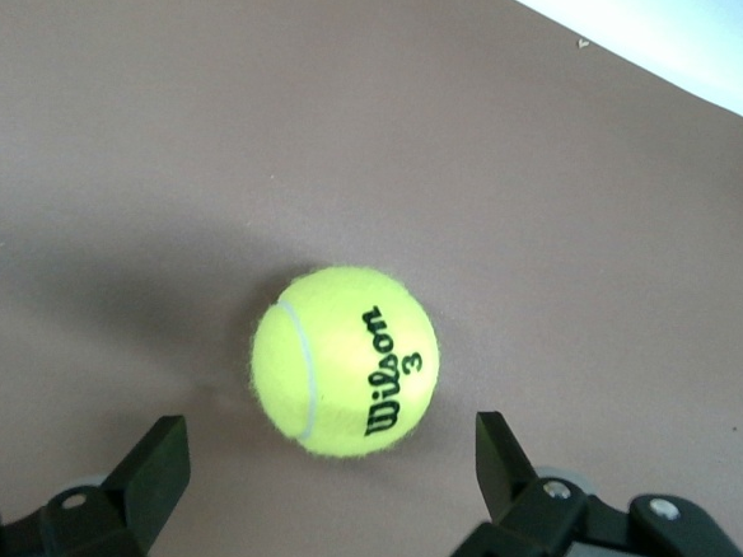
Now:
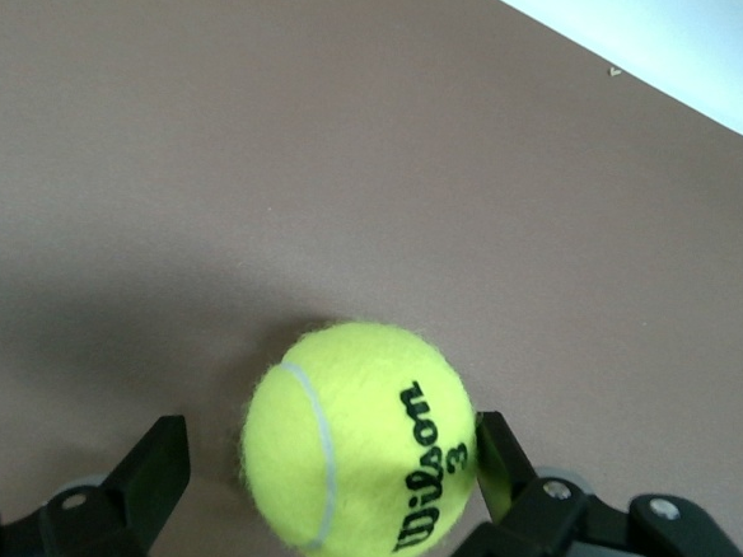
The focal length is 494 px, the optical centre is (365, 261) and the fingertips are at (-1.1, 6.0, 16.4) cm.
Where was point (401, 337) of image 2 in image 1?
[368, 275]
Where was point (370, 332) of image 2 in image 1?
[343, 272]
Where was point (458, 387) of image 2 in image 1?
[418, 312]
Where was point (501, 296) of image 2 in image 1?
[474, 248]
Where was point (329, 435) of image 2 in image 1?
[309, 348]
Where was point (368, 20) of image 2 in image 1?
[355, 6]
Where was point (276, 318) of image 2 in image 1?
[280, 268]
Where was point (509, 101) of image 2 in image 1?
[484, 74]
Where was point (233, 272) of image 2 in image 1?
[243, 231]
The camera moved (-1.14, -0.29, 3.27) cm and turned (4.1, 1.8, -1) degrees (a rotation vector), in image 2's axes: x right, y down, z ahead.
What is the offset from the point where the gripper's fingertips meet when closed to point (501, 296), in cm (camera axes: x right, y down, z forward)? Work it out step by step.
Match in image 1: (474, 248)
Lens distortion: small
Corrected for the turn = (474, 248) rotated by (-4.1, -1.8, 1) degrees = (458, 285)
Parallax in x = 458 - 501 = -43 px
Pixels from centre = 458 - 365 = 93 px
Depth = (focal length × move right - pixels from centre × move ahead) / parallax = (494 × (-1.14) - 93 × 3.27) / (-43) = (-563.16 - 304.11) / (-43) = -867.27 / (-43) = 20.2 cm
Right of the camera = (x - centre x) × depth / focal length = (501 - 365) × 20.2 / 494 = 5.6 cm
Down from the camera = (y - centre y) × depth / focal length = (296 - 261) × 20.2 / 494 = 1.4 cm
Offset = (right, down, depth) - fingertips = (5.6, 1.4, 20.2) - (-1.1, 6.0, 16.4) = (6.7, -4.6, 3.8) cm
Between the fingers? no
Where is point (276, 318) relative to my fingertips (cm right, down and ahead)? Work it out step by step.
Match in image 1: (280, 268)
Lens distortion: small
Corrected for the turn = (280, 268) rotated by (-4.1, -1.8, 1) degrees = (263, 302)
Parallax in y = 302 - 318 = -16 px
Pixels from centre = 302 - 261 = 41 px
Depth = (focal length × move down - pixels from centre × move ahead) / parallax = (494 × (-0.29) - 41 × 3.27) / (-16) = (-143.26 - 134.07) / (-16) = -277.33 / (-16) = 17.3 cm
Right of the camera = (x - centre x) × depth / focal length = (276 - 365) × 17.3 / 494 = -3.1 cm
Down from the camera = (y - centre y) × depth / focal length = (318 - 261) × 17.3 / 494 = 2.0 cm
Offset = (right, down, depth) - fingertips = (-3.1, 2.0, 17.3) - (-1.1, 6.0, 16.4) = (-2.0, -4.0, 0.9) cm
Between the fingers? no
